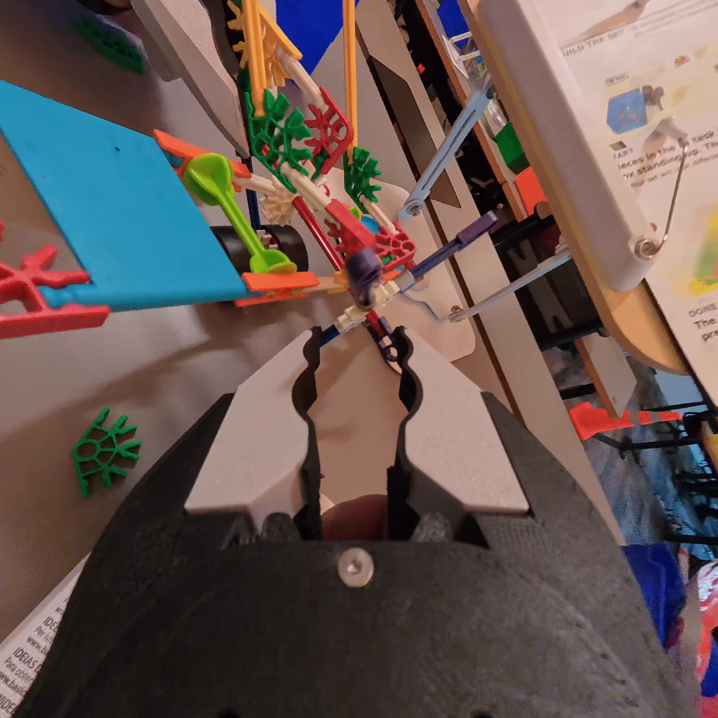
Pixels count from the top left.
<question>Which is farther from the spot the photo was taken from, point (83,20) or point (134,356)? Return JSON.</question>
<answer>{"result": "point (83,20)"}</answer>
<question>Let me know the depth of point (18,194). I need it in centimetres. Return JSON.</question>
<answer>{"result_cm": 14.7}</answer>
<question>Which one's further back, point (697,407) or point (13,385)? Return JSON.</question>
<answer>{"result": "point (697,407)"}</answer>
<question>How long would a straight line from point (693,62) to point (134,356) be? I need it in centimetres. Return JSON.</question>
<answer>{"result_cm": 36.7}</answer>
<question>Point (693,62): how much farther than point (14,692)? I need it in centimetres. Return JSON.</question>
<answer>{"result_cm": 8.9}</answer>
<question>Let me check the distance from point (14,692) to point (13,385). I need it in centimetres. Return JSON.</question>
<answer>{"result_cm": 10.5}</answer>
